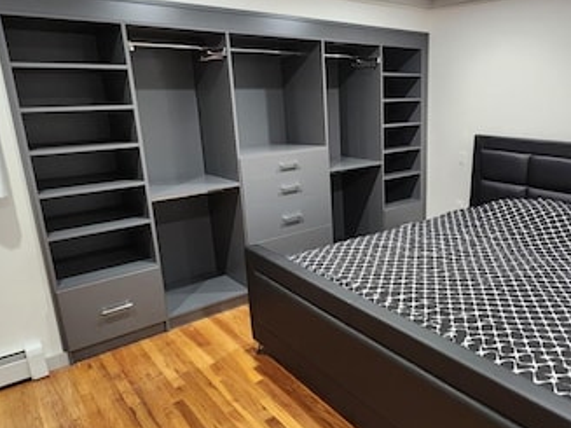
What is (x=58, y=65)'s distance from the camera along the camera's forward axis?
2.55 metres

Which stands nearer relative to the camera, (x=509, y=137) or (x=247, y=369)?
(x=247, y=369)

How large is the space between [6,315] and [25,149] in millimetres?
899

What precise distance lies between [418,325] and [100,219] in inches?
86.3

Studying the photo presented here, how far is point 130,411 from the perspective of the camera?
2.41m

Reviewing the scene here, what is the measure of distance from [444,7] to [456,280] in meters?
2.69

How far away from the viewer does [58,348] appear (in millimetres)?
2877

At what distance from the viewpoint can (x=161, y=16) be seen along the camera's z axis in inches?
111

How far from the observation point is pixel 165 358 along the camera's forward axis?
2.84m

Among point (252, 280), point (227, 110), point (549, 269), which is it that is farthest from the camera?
point (227, 110)

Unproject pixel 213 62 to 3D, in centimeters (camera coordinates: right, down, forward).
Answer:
(-43, -101, 317)

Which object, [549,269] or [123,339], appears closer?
[549,269]

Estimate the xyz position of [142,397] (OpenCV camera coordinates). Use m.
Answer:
(-0.69, 0.94, 2.51)

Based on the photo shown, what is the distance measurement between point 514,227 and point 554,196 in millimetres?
485

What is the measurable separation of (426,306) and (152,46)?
215cm

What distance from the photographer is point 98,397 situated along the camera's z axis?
2.56m

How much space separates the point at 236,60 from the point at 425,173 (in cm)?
199

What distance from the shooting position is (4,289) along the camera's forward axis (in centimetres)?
275

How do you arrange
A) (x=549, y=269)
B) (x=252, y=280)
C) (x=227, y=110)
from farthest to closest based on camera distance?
(x=227, y=110) → (x=252, y=280) → (x=549, y=269)

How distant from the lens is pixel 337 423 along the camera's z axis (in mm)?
2111

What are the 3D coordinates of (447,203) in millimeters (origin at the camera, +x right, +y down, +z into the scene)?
(1557, -102, 4098)

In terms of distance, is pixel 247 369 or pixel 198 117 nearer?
pixel 247 369

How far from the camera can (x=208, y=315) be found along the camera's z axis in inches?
131
